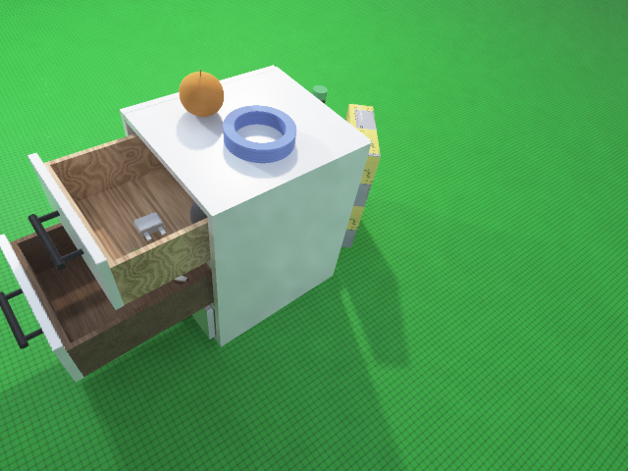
Along the viewing direction, how far away is the point at (168, 336)? [m] Digits only.
Answer: 0.817
Would you say the plug at (149, 226) sits under 1.3 m away from the camera? Return a boolean.
Answer: true
Let me know the depth of the point at (155, 294). [m] Digits only.
Answer: 0.720
